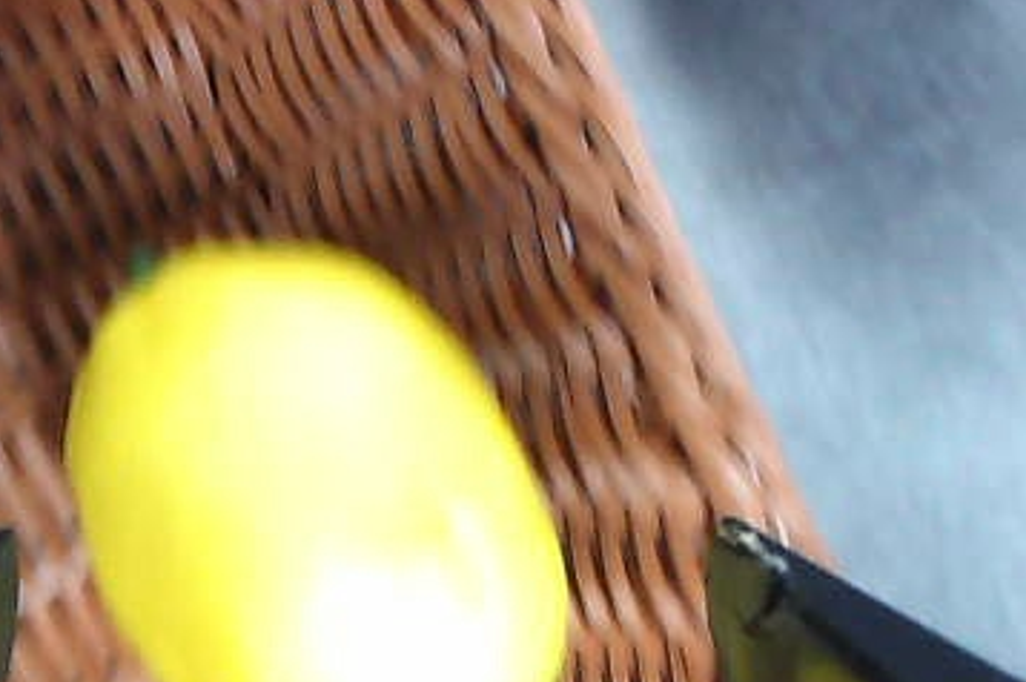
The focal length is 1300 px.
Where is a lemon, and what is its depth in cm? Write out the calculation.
Location: (322, 528)
Opposite edges: (123, 637), (518, 440)
Size in pixels = √((518 − 123)² + (637 − 440)²) = 441 px
Real size ≈ 5.6 cm
Depth = focal length × real size / size in pixels = 1300 × 5.6 / 441 = 16.5 cm
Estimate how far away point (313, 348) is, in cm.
15.8
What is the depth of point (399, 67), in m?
0.18
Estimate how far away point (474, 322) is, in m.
0.19
